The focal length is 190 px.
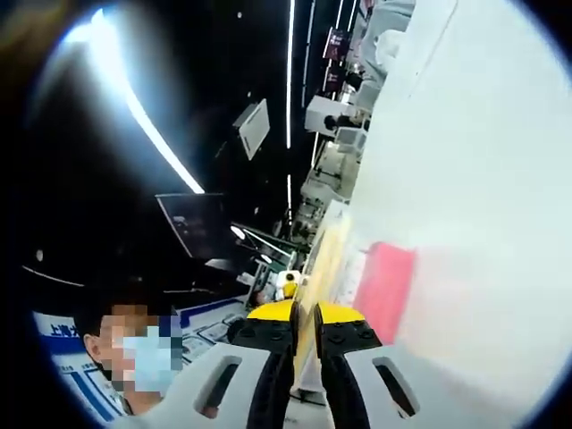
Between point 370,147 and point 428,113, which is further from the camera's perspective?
point 370,147

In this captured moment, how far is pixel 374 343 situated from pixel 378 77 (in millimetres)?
1484

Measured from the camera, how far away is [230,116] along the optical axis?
2.67 m

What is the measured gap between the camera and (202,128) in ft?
7.28

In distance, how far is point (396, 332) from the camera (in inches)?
5.97

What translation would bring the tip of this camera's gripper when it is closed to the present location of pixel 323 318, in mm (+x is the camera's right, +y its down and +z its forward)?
(-2, -4, -40)

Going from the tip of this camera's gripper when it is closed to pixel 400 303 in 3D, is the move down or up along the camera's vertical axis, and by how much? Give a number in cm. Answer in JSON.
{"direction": "down", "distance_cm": 3.5}

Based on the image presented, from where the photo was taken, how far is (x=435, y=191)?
17.5cm

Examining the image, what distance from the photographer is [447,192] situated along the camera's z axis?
151 mm

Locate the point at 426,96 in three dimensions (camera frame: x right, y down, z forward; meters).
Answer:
(0.218, -0.217, 0.232)

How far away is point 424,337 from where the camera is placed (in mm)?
109

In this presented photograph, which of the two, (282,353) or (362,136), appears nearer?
(282,353)

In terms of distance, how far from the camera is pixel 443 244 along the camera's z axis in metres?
0.14

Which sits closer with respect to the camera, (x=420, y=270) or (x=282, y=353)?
(x=282, y=353)

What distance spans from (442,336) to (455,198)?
4.75 inches

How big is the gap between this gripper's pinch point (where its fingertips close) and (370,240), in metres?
0.26

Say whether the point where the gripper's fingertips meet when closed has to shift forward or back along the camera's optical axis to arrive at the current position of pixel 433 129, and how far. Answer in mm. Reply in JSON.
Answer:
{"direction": "forward", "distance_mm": 72}

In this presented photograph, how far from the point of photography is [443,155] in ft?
0.55

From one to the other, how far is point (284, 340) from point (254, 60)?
371.7 centimetres

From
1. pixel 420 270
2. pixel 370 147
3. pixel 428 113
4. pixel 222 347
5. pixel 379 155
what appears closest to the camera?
pixel 222 347

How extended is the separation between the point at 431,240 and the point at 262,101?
3.79 m

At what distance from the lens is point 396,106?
432mm

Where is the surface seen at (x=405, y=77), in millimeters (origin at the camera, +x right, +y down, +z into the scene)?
(298, -416, 384)

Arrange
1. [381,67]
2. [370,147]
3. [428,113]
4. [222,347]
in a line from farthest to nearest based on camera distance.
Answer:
[381,67]
[370,147]
[428,113]
[222,347]

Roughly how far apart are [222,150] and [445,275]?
11.036 feet

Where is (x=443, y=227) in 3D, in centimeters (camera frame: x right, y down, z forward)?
(13.2, 0.9, 14.4)

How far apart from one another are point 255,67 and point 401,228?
144.02 inches
